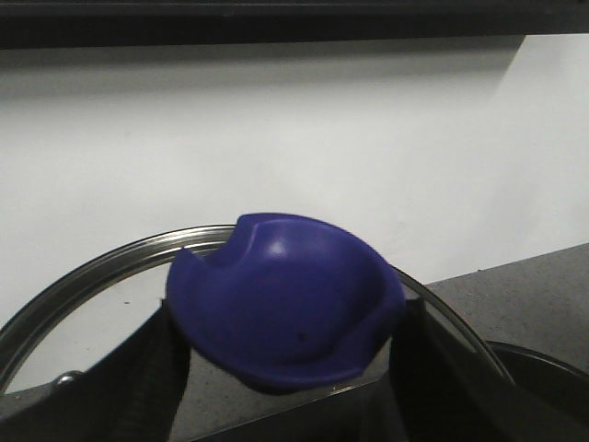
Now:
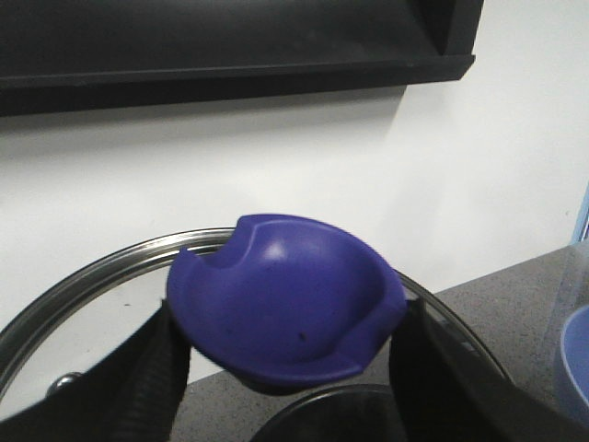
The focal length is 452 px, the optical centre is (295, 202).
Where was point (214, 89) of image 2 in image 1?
[347, 28]
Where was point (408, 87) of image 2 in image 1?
[526, 37]
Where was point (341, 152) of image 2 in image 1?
[447, 106]
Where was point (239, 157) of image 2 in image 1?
[346, 105]
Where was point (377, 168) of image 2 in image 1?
[480, 125]
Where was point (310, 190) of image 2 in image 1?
[409, 144]
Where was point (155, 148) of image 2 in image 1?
[267, 90]
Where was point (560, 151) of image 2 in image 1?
out of view
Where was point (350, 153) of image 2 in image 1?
[455, 107]
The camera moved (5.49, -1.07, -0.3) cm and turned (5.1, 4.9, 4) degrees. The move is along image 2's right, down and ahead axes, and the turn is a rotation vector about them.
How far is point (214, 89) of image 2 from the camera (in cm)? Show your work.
Match in image 1: (347, 28)
Lens distortion: small
Corrected for the turn = (347, 28) rotated by (-5.1, -4.9, -4) degrees = (297, 72)
Disparity in x = 297 - 214 = 83 px
Pixels from centre = 297 - 295 = 2 px
Depth = (focal length * move right - pixels from centre * move ahead) / disparity = (452 * 5.49 - 2 * (-0.3)) / 83 = (2481.48 - (-0.6)) / 83 = 2482.08 / 83 = 29.9 cm
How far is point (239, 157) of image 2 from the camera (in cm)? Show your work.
Match in image 1: (346, 105)
Lens distortion: small
Corrected for the turn = (346, 105) rotated by (-5.1, -4.9, -4) degrees = (301, 145)
Disparity in x = 301 - 239 = 62 px
Pixels from centre = 301 - 295 = 6 px
Depth = (focal length * move right - pixels from centre * move ahead) / disparity = (452 * 5.49 - 6 * (-0.3)) / 62 = (2481.48 - (-1.8)) / 62 = 2483.28 / 62 = 40.1 cm
